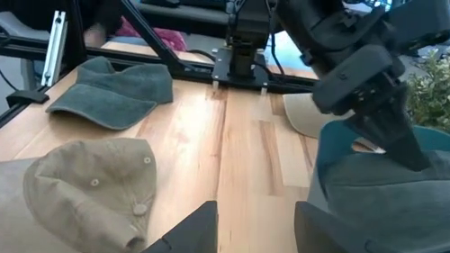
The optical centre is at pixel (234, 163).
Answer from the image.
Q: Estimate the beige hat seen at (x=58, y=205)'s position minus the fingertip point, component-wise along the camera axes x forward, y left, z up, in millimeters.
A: (158, 171, -20)
